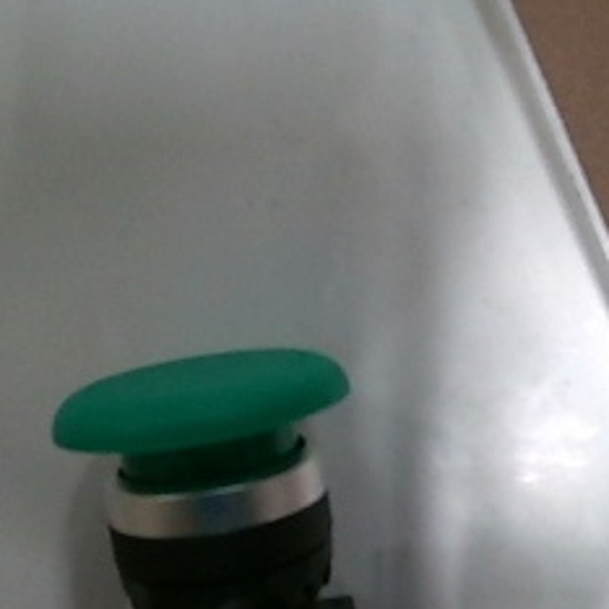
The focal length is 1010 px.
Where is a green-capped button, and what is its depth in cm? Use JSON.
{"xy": [191, 420], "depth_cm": 13.3}
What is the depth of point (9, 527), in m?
0.166
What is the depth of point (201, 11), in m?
0.156
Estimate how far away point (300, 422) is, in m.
0.143
